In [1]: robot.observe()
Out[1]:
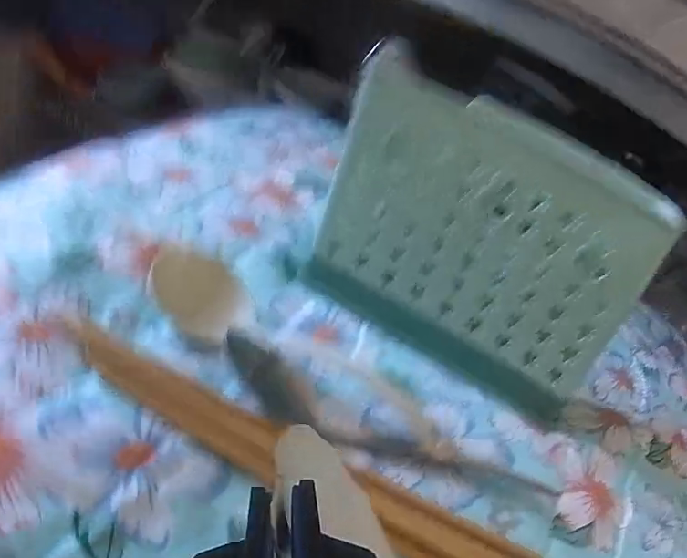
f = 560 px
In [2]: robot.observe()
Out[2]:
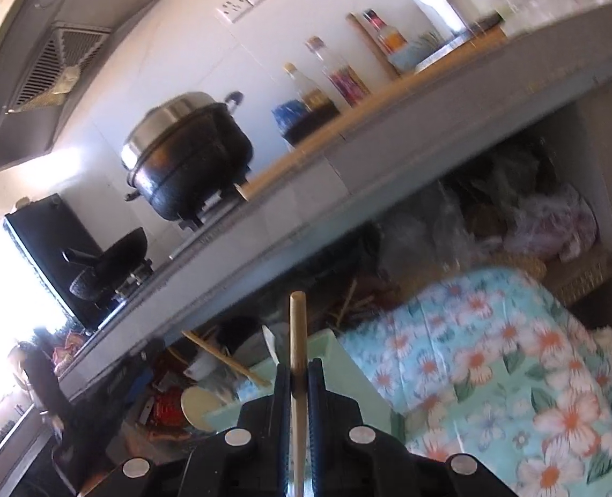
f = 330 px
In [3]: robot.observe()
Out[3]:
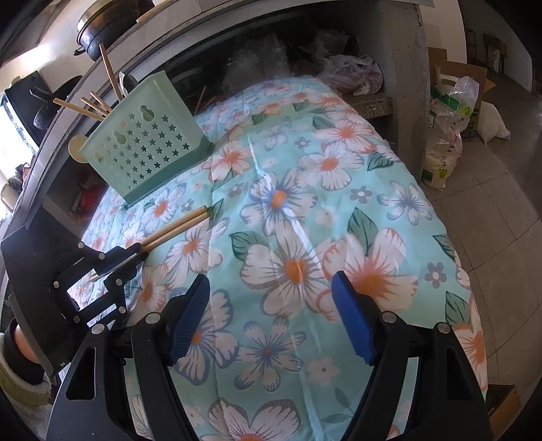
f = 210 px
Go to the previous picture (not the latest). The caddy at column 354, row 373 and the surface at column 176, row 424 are 84 cm apart.
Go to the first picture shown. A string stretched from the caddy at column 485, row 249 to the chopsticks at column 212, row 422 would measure 17 cm.
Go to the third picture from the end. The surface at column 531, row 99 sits 80 cm from the camera.
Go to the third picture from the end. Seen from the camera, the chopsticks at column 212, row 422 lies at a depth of 22 cm.
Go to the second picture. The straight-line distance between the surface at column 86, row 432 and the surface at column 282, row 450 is 22 cm.
